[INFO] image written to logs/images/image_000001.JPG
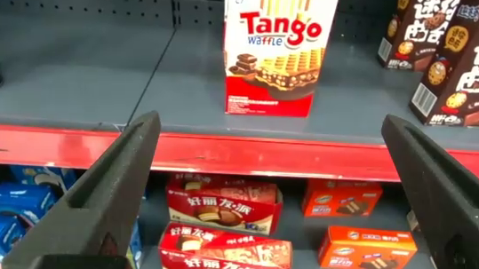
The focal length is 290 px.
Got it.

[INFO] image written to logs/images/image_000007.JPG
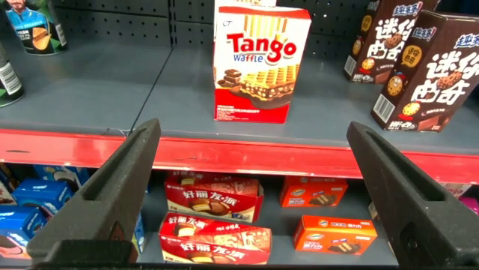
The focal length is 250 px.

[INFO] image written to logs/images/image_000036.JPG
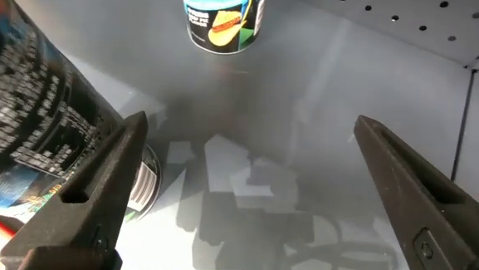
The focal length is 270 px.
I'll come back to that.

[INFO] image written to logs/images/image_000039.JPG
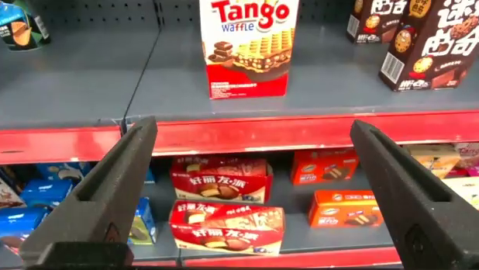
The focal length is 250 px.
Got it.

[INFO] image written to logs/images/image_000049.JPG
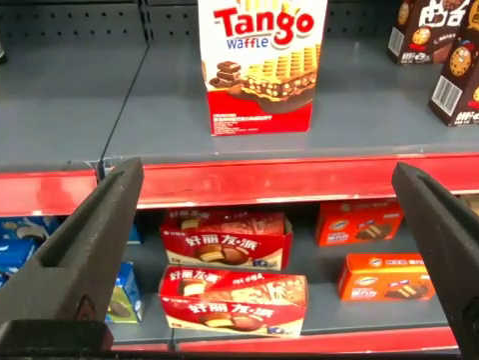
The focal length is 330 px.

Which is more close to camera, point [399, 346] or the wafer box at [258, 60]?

the wafer box at [258, 60]

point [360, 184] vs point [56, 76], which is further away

point [56, 76]

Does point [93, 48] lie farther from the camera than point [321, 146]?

yes

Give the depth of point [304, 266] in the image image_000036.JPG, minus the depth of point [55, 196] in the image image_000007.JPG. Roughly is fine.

-34 cm

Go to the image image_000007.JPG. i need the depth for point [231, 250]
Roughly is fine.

50 cm

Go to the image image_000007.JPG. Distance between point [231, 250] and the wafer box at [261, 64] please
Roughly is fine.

38 cm

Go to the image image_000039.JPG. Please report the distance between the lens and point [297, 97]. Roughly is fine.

32 cm

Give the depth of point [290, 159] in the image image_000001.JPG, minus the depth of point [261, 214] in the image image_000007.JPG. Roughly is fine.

-35 cm

